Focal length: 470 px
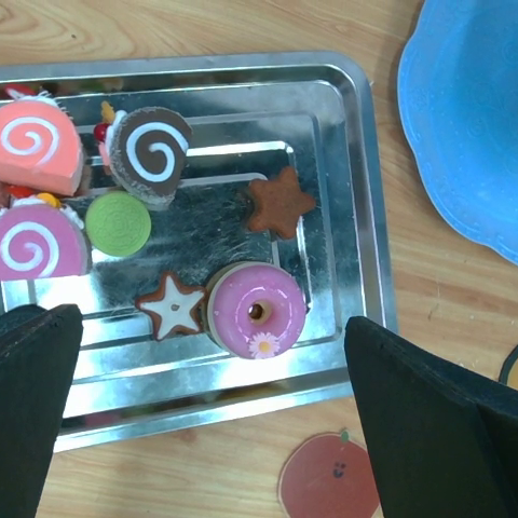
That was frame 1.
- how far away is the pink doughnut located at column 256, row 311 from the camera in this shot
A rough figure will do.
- About 349 millimeters
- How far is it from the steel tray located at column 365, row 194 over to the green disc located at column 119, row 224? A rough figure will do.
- About 185 millimeters
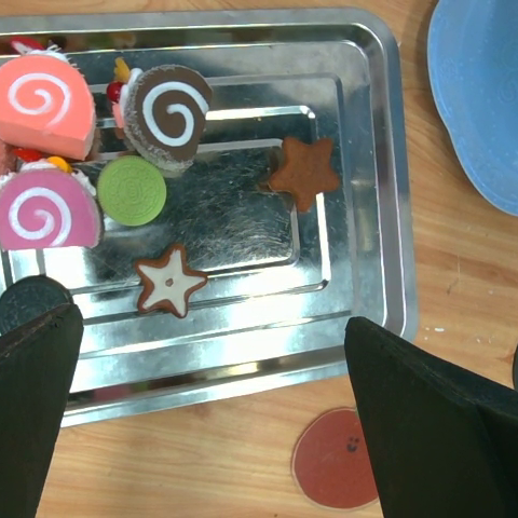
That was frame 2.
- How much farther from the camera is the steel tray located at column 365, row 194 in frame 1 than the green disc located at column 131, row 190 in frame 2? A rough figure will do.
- 53 millimeters
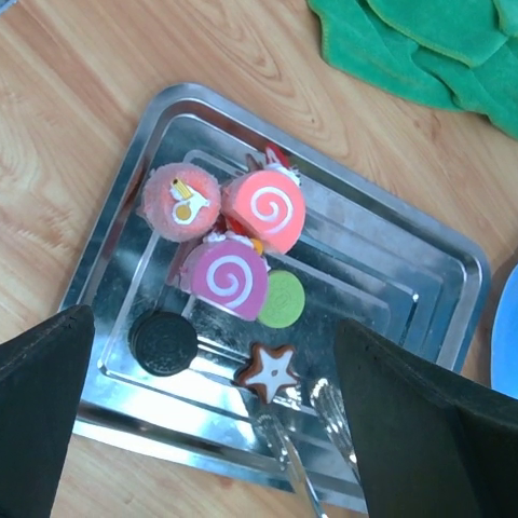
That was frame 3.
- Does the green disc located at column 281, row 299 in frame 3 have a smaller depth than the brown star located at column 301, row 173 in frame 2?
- No
